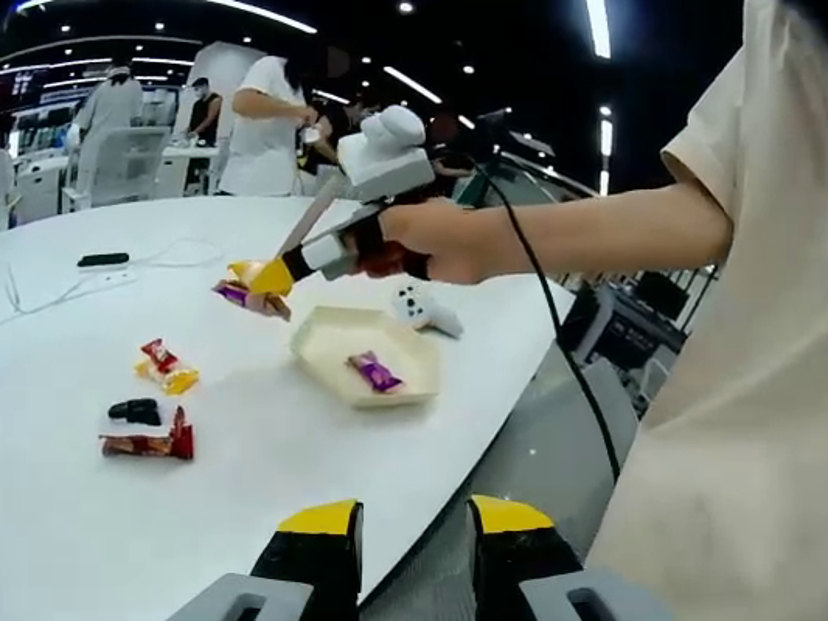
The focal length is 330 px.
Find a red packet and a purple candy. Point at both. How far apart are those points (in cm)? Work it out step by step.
Red packet: at (146, 440), depth ≈ 21.0 cm
Purple candy: at (375, 373), depth ≈ 41.8 cm
Offset in the image plane ≈ 19.0 cm
Depth offset = 41.8 - 21.0 = 20.8 cm
Straight-line distance = √(offset in the image plane² + depth offset²) = √(19.0² + 20.8²) = 28.2 cm
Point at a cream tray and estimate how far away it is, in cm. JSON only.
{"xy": [327, 340], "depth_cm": 46.3}
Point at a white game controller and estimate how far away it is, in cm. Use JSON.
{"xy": [424, 309], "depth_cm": 59.2}
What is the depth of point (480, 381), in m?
0.53
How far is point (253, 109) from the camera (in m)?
0.83
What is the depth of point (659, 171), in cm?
308.8
